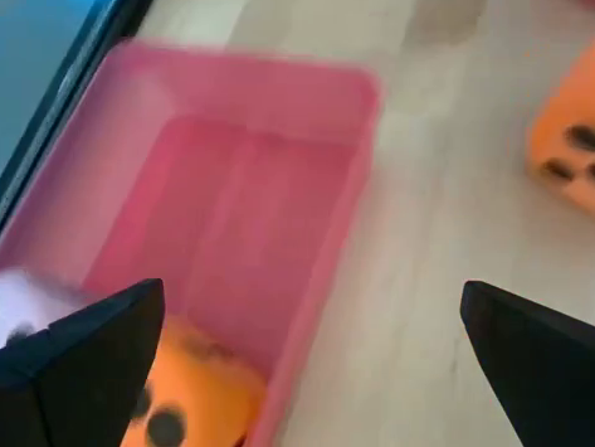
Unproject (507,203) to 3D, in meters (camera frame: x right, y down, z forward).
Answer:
(0.121, -0.012, 0.243)

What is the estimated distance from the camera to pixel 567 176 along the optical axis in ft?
0.74

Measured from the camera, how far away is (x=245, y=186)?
286mm

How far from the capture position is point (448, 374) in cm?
21.6

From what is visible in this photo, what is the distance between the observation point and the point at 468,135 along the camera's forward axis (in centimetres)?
26.4

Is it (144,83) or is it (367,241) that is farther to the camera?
(144,83)

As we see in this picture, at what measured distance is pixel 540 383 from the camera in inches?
3.24

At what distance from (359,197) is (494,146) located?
88 millimetres

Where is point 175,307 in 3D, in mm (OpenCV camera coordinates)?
(-80, 55, 261)

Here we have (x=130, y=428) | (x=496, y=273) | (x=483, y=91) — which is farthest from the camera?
(x=483, y=91)

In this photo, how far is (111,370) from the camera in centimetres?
7.8

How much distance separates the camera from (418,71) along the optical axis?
29.0cm

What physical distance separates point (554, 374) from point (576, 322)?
0.01 m

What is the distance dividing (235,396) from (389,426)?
0.08 m

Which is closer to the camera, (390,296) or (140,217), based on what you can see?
(390,296)

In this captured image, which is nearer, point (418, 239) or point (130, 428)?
point (130, 428)

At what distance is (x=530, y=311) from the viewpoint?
88mm

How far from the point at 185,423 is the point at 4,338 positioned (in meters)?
0.10

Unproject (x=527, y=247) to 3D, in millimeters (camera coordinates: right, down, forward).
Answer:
(126, 13, 231)

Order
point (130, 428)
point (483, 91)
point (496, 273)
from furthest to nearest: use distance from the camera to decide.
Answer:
point (483, 91), point (496, 273), point (130, 428)

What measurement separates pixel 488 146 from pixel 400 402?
0.527 ft

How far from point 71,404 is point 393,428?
0.610 feet

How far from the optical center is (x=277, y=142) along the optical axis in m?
0.29
